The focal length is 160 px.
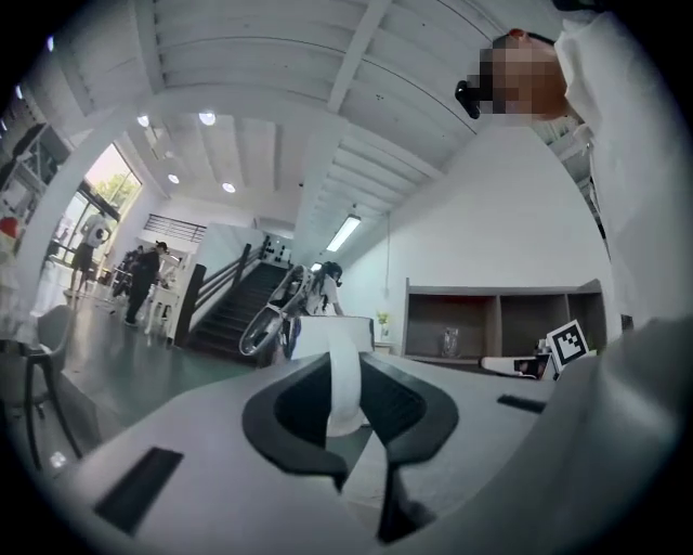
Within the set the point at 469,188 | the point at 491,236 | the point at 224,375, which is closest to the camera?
the point at 491,236

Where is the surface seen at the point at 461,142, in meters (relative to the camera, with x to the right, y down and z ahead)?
(1.189, -1.360, 1.199)

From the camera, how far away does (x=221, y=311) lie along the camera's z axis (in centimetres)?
297.4

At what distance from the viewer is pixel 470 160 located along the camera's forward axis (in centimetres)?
114.5

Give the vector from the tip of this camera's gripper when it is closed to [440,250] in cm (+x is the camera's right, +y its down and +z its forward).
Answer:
(86.4, -27.3, 128.3)

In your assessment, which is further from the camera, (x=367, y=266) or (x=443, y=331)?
(x=367, y=266)

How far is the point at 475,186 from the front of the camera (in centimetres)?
109.0

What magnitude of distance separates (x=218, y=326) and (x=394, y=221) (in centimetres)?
356.2

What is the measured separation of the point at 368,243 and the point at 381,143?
1854 mm

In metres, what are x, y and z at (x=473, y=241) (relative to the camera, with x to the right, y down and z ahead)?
(0.992, -0.260, 1.075)

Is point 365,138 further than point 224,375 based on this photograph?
No

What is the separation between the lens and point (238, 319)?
292.3cm

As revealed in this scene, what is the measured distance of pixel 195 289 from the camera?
201.9 centimetres

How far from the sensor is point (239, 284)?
4.26m

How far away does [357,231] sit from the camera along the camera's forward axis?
3.14m

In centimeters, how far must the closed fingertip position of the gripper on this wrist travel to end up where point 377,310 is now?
214.7

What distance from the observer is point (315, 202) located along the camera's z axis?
2.23 metres

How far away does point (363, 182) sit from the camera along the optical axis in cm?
202.2

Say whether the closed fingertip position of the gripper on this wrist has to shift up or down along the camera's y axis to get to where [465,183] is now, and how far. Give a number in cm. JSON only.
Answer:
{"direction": "up", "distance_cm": 89.2}

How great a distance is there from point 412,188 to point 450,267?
131.0 cm

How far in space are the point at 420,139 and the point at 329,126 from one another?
923mm

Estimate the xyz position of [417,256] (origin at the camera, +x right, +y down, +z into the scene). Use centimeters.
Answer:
(77.0, -19.7, 168.3)

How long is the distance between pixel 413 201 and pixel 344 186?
0.95 meters

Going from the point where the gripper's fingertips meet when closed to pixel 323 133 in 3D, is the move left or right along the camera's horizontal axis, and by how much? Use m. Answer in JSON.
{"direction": "left", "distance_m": 0.218}

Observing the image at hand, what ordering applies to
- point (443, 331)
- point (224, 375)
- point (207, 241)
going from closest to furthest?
point (443, 331) → point (224, 375) → point (207, 241)

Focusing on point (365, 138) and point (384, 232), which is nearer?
point (365, 138)

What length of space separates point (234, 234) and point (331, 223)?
2430mm
